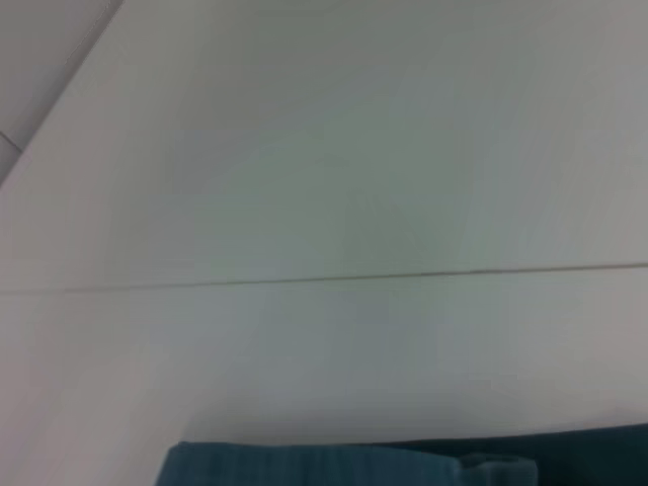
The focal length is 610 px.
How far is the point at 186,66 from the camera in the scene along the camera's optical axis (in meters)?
0.681

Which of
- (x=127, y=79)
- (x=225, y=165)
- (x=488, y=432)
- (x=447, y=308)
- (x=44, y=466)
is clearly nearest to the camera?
(x=488, y=432)

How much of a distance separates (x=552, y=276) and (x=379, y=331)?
98mm

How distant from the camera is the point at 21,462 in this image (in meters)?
0.426

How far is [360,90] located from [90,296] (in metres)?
0.277

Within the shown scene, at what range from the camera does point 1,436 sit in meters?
0.452

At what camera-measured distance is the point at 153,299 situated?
0.464 m

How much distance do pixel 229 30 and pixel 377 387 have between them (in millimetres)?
496

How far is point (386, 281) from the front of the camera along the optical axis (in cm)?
36.9

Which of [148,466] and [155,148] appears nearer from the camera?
[148,466]

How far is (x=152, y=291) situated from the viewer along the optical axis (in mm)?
470

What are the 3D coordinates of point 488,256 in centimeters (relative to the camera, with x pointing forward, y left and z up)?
(34.6, -8.9, -0.7)

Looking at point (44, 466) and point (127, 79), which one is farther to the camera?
point (127, 79)

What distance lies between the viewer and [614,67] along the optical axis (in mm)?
387

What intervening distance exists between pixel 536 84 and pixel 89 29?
0.665 m

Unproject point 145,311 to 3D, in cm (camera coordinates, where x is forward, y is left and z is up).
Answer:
(46.0, 13.8, -5.0)

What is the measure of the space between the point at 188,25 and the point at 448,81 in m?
0.416

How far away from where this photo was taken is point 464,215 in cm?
37.2

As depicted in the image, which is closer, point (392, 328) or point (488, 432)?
point (488, 432)

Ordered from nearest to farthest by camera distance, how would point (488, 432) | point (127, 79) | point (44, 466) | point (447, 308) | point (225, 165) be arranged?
point (488, 432)
point (447, 308)
point (44, 466)
point (225, 165)
point (127, 79)

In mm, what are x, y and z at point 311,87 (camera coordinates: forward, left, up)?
(538, 17, 138)

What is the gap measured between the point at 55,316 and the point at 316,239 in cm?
24.5

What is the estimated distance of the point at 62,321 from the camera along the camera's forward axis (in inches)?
19.81
